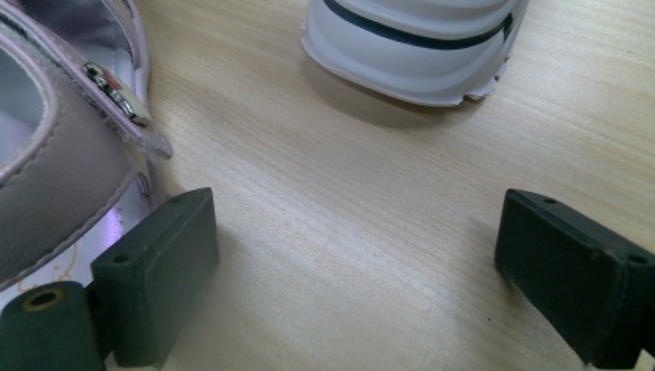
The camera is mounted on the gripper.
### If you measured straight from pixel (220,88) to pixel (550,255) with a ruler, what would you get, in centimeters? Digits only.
12.1

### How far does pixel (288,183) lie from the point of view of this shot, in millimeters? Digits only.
113

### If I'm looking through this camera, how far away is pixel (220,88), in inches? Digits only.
5.2

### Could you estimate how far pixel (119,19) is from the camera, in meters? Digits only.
0.123

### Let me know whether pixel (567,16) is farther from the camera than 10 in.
no

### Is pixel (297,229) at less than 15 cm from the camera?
yes

